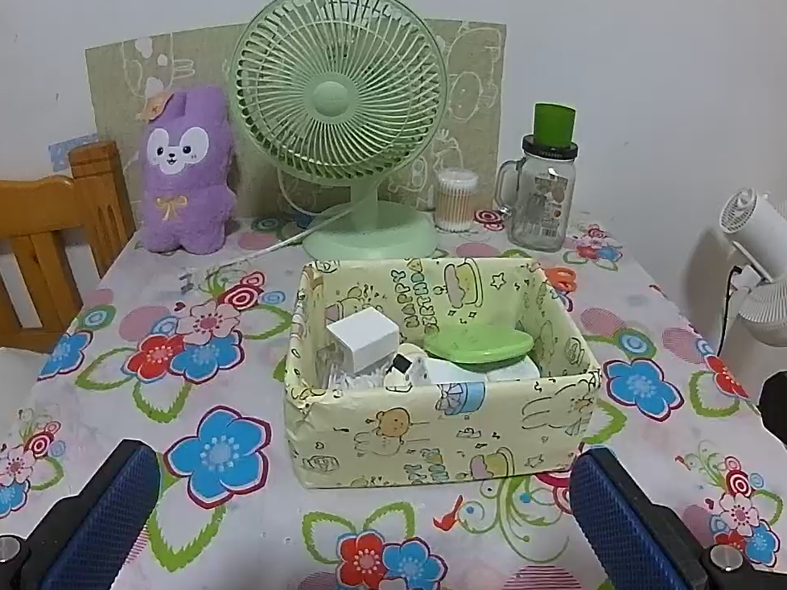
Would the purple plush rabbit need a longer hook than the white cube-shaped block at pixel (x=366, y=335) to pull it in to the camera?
yes
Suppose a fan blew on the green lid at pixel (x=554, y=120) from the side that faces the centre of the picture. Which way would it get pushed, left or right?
right
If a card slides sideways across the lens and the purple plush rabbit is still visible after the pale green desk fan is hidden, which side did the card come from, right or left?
right
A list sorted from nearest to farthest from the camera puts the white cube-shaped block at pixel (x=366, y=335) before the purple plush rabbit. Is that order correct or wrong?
correct
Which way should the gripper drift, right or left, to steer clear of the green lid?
left
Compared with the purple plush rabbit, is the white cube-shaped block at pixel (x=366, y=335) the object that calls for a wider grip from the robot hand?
no
